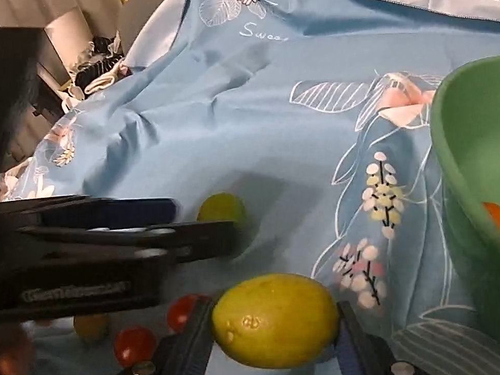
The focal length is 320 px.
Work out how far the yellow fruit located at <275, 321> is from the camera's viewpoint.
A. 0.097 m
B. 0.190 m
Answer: A. 0.097 m
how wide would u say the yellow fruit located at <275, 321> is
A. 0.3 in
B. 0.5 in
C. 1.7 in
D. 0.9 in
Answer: C. 1.7 in
